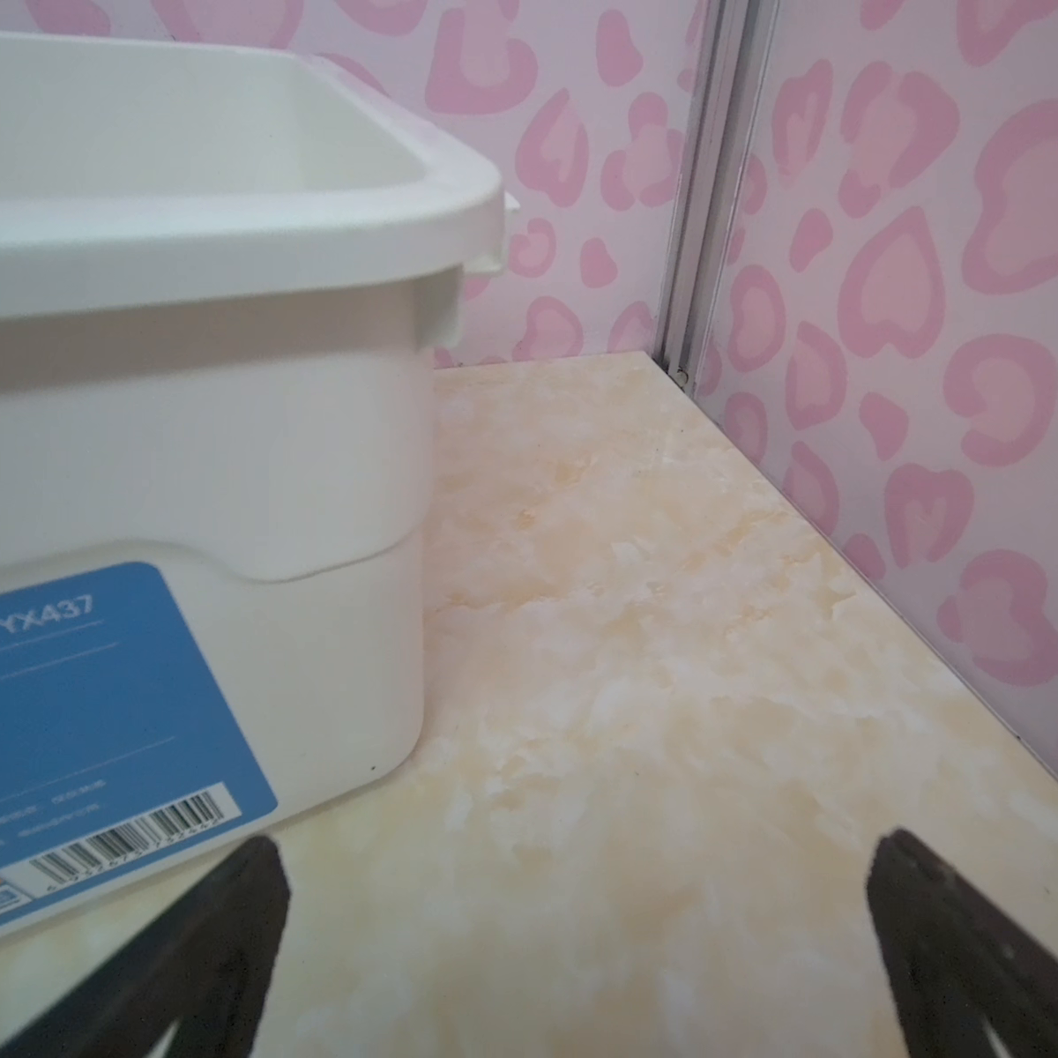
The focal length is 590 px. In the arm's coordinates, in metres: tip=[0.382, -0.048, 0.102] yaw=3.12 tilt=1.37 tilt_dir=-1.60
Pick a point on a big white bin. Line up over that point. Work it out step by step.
Big white bin: pixel (100, 266)
Where the gripper would land: (548, 1046)
Gap right in the picture ≈ -0.059 m
Gap up in the picture ≈ 0.029 m
Picture right, in the arm's axes = (cos(yaw), sin(yaw)) = (cos(3.12), sin(3.12)) = (-1.000, 0.022)
Picture up, in the arm's axes = (-sin(yaw), cos(yaw)) = (-0.022, -1.000)
Move = gap right · picture right + gap up · picture up = -0.059 · (-1.000, 0.022) + 0.029 · (-0.022, -1.000) = (0.058, -0.030) m
Target = tip + move = (0.382, -0.048) + (0.058, -0.030) = (0.440, -0.078) m
Distance to move = √(0.058² + (-0.030)²) = 0.065 m
Already lined up (within 0.02 m)? 0.065 ≥ 0.02, so no
